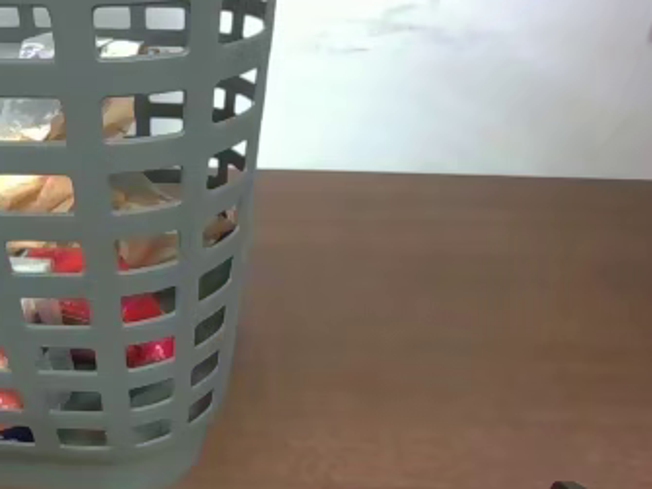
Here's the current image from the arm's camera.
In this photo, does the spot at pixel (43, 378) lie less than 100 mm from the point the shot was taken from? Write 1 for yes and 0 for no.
0
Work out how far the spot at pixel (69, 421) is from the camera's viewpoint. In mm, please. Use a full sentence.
The camera sees the spot at pixel (69, 421) at a depth of 231 mm.
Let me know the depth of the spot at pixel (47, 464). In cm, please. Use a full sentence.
Measured from the camera, the spot at pixel (47, 464) is 25.7 cm away.
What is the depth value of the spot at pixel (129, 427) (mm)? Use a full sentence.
The spot at pixel (129, 427) has a depth from the camera of 237 mm.
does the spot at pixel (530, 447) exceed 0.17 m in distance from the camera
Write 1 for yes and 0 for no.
1
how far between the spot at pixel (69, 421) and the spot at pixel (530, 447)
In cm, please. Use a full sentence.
The segment joining the spot at pixel (69, 421) and the spot at pixel (530, 447) has a length of 23.1 cm.
